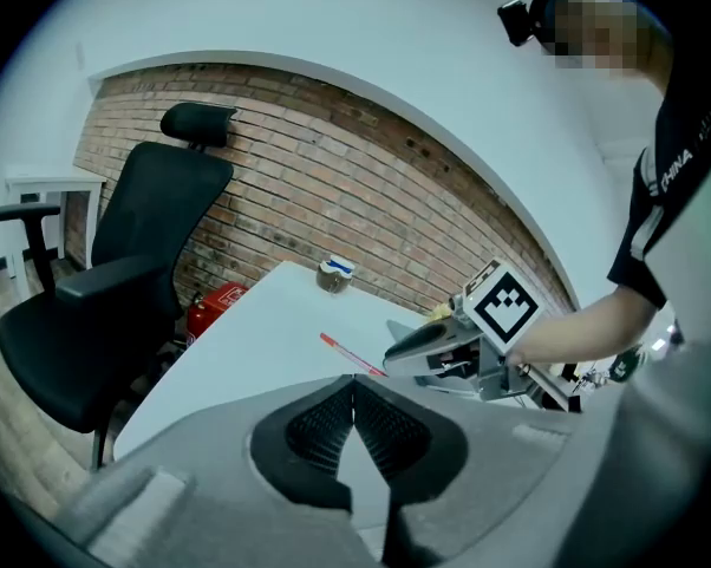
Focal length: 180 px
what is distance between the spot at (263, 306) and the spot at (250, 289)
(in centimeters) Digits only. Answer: 5.4
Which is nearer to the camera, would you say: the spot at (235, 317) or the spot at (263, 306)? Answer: spot at (235, 317)
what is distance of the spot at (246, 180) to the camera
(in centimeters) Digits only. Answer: 57.7
